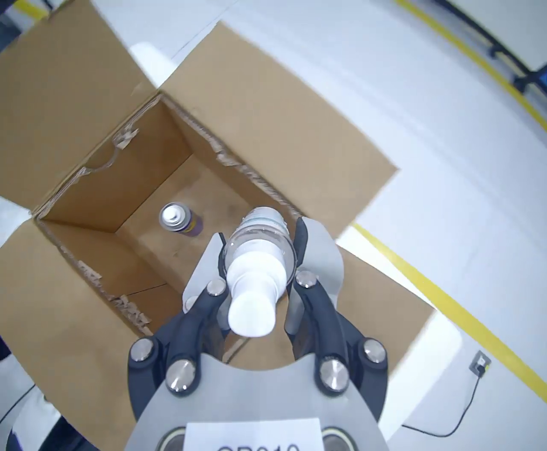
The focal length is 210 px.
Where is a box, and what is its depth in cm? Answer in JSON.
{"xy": [97, 147], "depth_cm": 25.2}
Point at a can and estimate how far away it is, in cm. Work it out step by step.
Pixel: (177, 218)
Opposite edges: (178, 232), (185, 205)
Apparent size = √((185 - 178)² + (232 - 205)²) = 28 px
True size ≈ 4.1 cm
Depth = focal length × true size / apparent size = 210 × 4.1 / 28 = 30.7 cm
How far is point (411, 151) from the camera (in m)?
1.10
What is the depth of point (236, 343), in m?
0.23
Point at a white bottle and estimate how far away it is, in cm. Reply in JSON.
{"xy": [259, 253], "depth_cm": 9.0}
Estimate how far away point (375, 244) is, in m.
1.02
